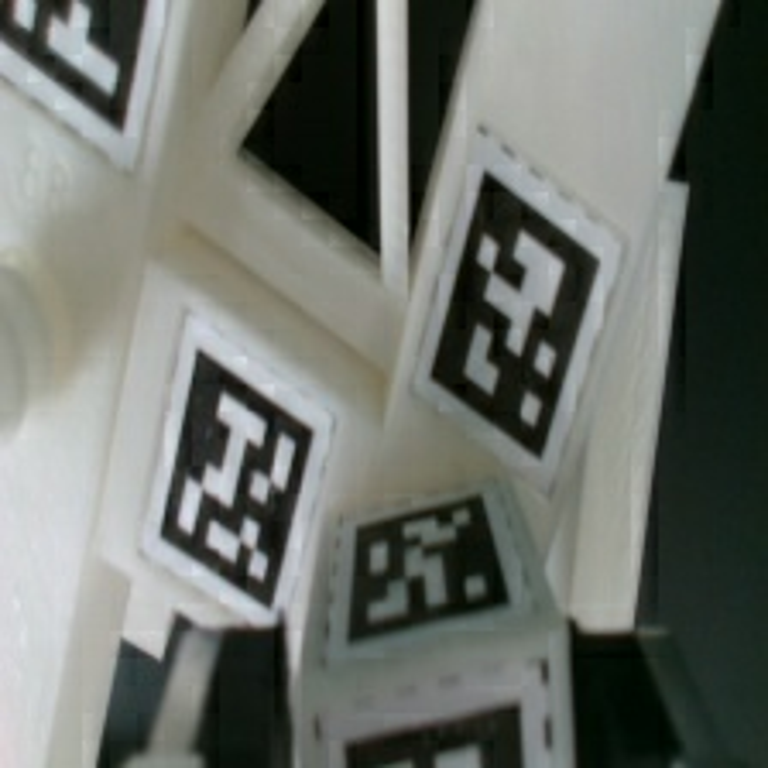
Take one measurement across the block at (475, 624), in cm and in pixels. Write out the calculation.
Real span ≈ 2.9 cm
Endpoints: (313, 624), (564, 624)
Span in the image = 564 - 313 = 251 px
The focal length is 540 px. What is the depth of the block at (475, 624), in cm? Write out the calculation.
Distance = focal length × real span / span in the image = 540 × 2.9 / 251 = 6.2 cm
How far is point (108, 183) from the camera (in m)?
0.08
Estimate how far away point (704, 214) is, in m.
0.18
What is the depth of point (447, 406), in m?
0.09
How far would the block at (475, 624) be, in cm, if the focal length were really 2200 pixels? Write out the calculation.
Distance = focal length × real span / span in the image = 2200 × 2.9 / 251 = 25.4 cm
